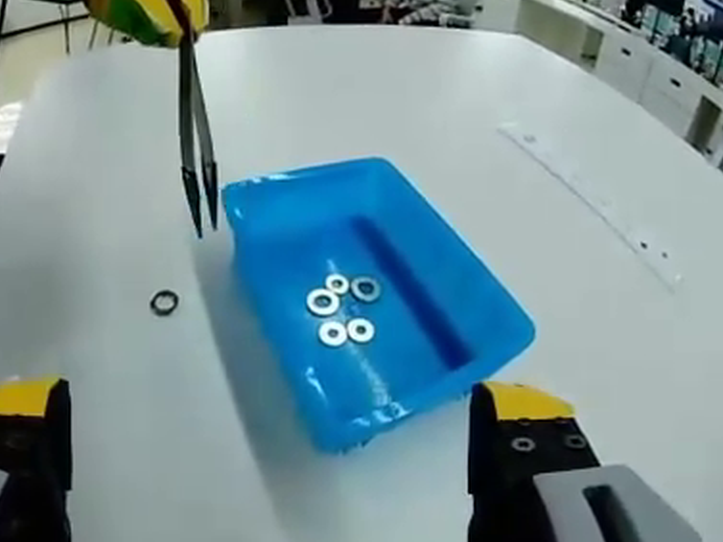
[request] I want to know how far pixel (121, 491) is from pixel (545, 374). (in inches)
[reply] roughly 9.9 in
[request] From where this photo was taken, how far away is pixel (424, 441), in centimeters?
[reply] roughly 20.5 cm
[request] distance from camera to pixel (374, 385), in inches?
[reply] roughly 8.7 in
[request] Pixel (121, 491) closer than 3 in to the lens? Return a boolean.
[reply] false
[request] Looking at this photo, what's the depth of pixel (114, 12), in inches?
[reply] roughly 4.3 in
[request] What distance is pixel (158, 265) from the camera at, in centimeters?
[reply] roughly 24.8 cm
